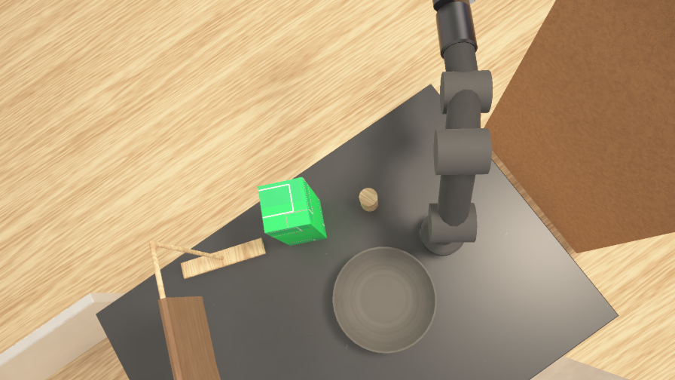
[request] quick check: pixel <426, 314> or pixel <471, 101> closer to cam?
[reply] pixel <471, 101>
[request] At what distance from the camera does the bowl near <384, 299> appear?
[reply] roughly 85.7 centimetres
[request] How far does the cylinder near <368, 199> lie from the point of view of this shot?
[reply] roughly 84.5 centimetres
[request] depth from camera for the box near <291, 212>
[reply] roughly 71.6 centimetres
